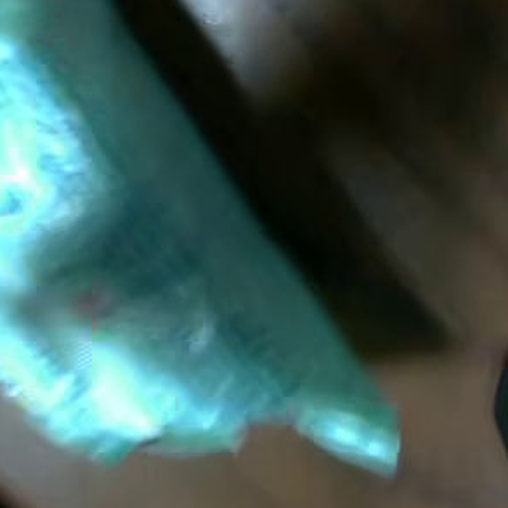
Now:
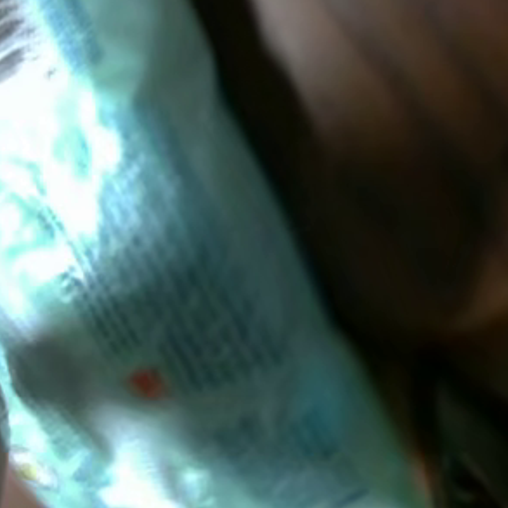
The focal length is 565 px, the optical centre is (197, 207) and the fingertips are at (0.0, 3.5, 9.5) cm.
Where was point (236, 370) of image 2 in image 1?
[162, 279]
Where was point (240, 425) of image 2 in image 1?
[171, 328]
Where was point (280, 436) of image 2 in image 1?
[215, 337]
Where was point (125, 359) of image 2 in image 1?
[71, 281]
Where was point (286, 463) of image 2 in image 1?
[226, 364]
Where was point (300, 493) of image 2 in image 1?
[242, 390]
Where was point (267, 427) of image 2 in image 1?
[196, 328]
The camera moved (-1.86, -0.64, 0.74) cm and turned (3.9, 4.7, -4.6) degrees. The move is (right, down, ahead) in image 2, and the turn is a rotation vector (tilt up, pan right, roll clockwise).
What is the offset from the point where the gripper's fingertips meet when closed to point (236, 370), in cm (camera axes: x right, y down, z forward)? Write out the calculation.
In image 1: (162, 279)
Lens distortion: small
Corrected for the turn = (162, 279) rotated by (-3.9, -4.7, 4.6) degrees = (107, 314)
Shift in x = 107 - 236 = -129 px
Pixels from centre = 107 - 197 = -90 px
Depth = (focal length × move right - pixels from centre × move ahead) / shift = (565 × (-1.86) - (-90) × 0.74) / (-129) = (-1050.9 - (-66.6)) / (-129) = -984.3 / (-129) = 7.6 cm
Right of the camera = (x - centre x) × depth / focal length = (236 - 197) × 7.6 / 565 = 0.5 cm
Down from the camera = (y - centre y) × depth / focal length = (370 - 207) × 7.6 / 565 = 2.2 cm
Offset = (right, down, depth) - fingertips = (0.5, 2.2, 7.6) - (0.0, 3.5, 9.5) = (0.5, -1.3, -1.9) cm
Between the fingers? no
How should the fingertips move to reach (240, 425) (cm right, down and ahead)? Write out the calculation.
In image 1: (171, 328)
Lens distortion: small
Corrected for the turn = (171, 328) rotated by (-3.9, -4.7, 4.6) degrees = (112, 366)
Shift in x = 112 - 240 = -128 px
Pixels from centre = 112 - 197 = -85 px
Depth = (focal length × move right - pixels from centre × move ahead) / shift = (565 × (-1.86) - (-85) × 0.74) / (-128) = (-1050.9 - (-62.9)) / (-128) = -988 / (-128) = 7.7 cm
Right of the camera = (x - centre x) × depth / focal length = (240 - 197) × 7.7 / 565 = 0.6 cm
Down from the camera = (y - centre y) × depth / focal length = (425 - 207) × 7.7 / 565 = 3.0 cm
Offset = (right, down, depth) - fingertips = (0.6, 3.0, 7.7) - (0.0, 3.5, 9.5) = (0.6, -0.5, -1.8) cm
Between the fingers? maybe
